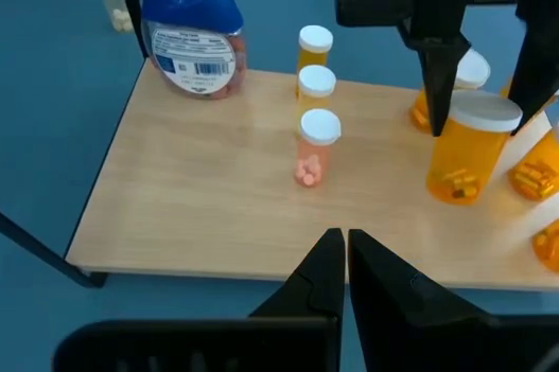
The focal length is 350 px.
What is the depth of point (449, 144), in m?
0.218
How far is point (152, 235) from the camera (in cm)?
23.1
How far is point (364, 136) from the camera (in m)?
0.305
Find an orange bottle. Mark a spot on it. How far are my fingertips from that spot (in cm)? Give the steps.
Where the fingertips would meet: at (353, 246), depth ≈ 10.9 cm
Orange bottle: at (470, 148), depth ≈ 20.9 cm
Ahead = object depth - fingertip depth = 20.9 - 10.9 = 10.0 cm
Right of the fingertips ≈ 8.1 cm
Down from the fingertips ≈ -4.2 cm
Straight-line distance = √(ahead² + right² + down²) = √(10.0² + 8.1² + (-4.2)²) = 13.5 cm
